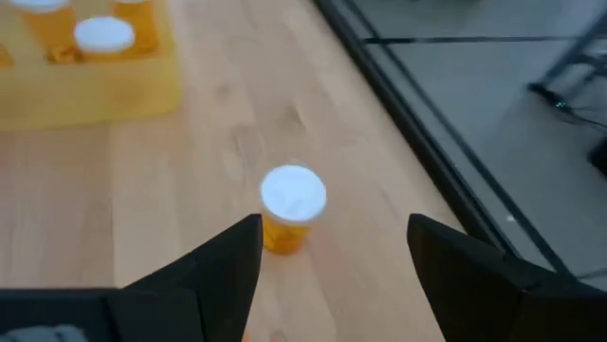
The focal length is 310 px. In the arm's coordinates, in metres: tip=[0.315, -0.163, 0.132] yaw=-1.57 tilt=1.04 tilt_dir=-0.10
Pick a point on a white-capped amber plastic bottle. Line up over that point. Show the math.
White-capped amber plastic bottle: pixel (49, 22)
Going straight down, the gripper lands at: (285, 321)
Error right in the image ≈ -0.238 m
Error up in the image ≈ 0.231 m
Image right, in the arm's axes = (cos(yaw), sin(yaw)) = (cos(-1.57), sin(-1.57)) = (0.001, -1.000)
Image up, in the arm's axes = (-sin(yaw), cos(yaw)) = (1.000, 0.001)
Move = error right × image right + error up × image up = -0.238 × (0.001, -1.000) + 0.231 × (1.000, 0.001) = (0.231, 0.238) m
Target = tip + move = (0.315, -0.163) + (0.231, 0.238) = (0.546, 0.075) m
Length of the move = √(0.231² + 0.238²) = 0.332 m
Lined up before the move (within 0.02 m)? 0.332 ≥ 0.02, so no
